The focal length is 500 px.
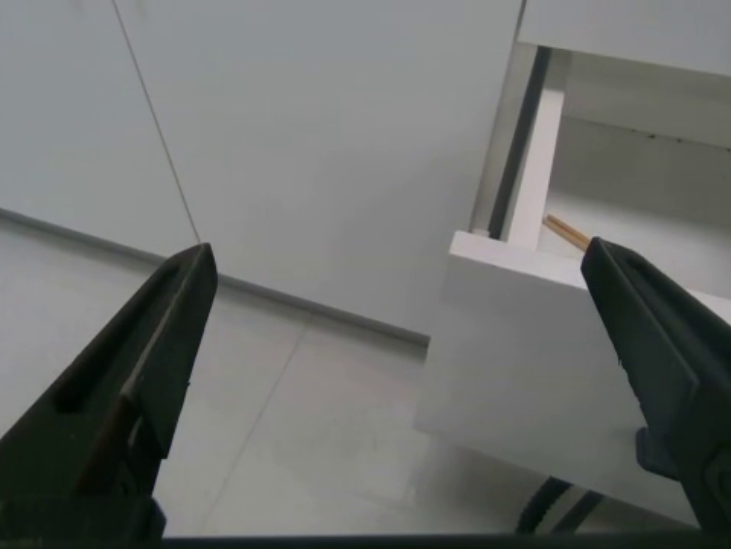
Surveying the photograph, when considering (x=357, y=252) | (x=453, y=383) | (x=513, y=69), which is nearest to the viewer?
(x=453, y=383)

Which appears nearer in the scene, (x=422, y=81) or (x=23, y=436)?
(x=23, y=436)

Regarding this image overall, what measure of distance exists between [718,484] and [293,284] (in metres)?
0.654

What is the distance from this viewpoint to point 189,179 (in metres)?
0.628

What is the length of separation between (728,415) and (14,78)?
767 millimetres

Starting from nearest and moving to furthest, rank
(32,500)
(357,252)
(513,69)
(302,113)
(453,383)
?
(32,500) < (453,383) < (513,69) < (302,113) < (357,252)

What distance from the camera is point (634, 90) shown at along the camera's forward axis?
1.798 feet

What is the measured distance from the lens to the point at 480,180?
0.492 meters

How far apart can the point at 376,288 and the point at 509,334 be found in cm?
38.9

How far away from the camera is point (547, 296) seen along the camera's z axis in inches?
9.72

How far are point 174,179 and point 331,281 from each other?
24.3 centimetres

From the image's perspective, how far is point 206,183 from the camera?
2.048 ft

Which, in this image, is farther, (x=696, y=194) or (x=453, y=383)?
(x=696, y=194)

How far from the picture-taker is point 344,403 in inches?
28.54

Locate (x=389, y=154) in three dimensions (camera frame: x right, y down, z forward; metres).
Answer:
(0.023, -0.121, 0.504)

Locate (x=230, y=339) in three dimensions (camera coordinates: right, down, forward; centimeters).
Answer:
(-21.8, 10.4, 79.4)

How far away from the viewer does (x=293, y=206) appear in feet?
1.976

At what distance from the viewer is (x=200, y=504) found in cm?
64.0

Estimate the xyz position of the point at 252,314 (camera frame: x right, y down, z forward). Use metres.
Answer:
(-0.190, 0.067, 0.823)

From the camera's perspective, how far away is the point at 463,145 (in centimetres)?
46.9

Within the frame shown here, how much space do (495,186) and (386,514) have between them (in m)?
0.431

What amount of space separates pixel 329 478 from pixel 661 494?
417 millimetres

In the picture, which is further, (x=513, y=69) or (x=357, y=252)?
(x=357, y=252)
